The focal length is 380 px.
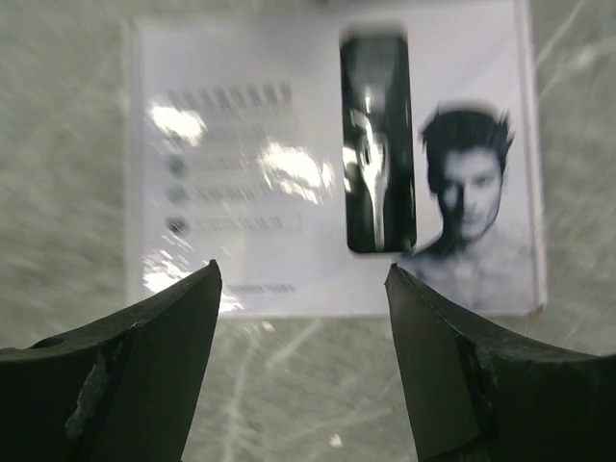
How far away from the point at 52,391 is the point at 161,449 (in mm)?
50

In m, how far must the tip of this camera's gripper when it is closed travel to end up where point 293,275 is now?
0.102

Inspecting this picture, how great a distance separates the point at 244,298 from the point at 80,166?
8.15 inches

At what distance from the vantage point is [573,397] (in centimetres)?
4.7

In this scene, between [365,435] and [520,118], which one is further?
[365,435]

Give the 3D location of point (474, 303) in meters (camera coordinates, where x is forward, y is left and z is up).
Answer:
(0.239, -0.101, -0.047)

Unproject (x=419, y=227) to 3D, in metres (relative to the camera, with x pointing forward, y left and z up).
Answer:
(0.243, -0.067, 0.001)

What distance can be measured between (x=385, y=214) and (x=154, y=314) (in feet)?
0.578

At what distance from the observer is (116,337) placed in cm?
8.0

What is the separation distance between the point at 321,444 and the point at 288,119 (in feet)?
0.829

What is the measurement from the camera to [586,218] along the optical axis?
0.292 metres

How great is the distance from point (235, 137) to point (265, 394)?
0.205 m

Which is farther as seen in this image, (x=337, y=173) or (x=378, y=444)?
(x=378, y=444)

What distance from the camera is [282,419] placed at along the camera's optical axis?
307mm

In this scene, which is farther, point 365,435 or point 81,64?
point 81,64

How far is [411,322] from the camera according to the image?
11.3 cm

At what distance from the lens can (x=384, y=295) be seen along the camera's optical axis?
0.244 meters

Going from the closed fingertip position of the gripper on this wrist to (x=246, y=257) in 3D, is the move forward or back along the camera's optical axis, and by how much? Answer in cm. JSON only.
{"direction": "forward", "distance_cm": 10.4}

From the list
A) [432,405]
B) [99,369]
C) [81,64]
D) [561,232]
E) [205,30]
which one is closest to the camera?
[99,369]

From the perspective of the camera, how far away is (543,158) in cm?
29.6

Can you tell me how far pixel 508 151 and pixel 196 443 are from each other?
32.7cm

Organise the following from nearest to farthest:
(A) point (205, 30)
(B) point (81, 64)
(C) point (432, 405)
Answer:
1. (C) point (432, 405)
2. (A) point (205, 30)
3. (B) point (81, 64)

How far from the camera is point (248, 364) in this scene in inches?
12.26

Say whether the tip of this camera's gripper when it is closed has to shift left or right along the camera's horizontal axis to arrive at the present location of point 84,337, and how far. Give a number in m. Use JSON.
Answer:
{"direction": "left", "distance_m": 0.044}

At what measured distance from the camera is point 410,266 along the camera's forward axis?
0.243 meters

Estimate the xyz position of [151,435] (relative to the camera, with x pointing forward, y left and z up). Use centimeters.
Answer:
(9.1, 4.0, -5.0)

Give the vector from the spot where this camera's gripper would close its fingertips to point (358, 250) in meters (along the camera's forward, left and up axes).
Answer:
(0.097, -0.034, 0.004)
